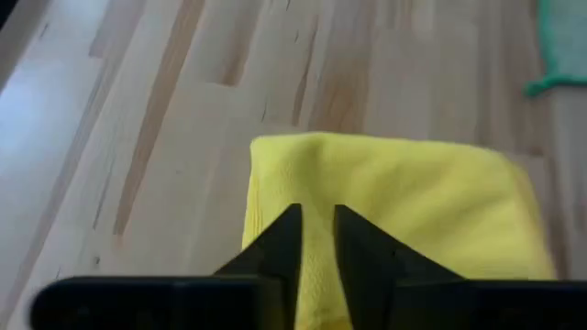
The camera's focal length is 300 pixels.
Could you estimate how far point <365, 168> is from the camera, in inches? Approx. 5.8 in
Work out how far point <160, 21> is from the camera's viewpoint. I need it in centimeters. Approx. 20.6 cm
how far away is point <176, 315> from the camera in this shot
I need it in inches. Approx. 1.4 in
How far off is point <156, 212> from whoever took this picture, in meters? Approx. 0.171 m
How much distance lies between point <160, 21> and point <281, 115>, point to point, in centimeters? Approx. 11.2 cm
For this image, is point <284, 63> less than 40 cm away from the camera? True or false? True
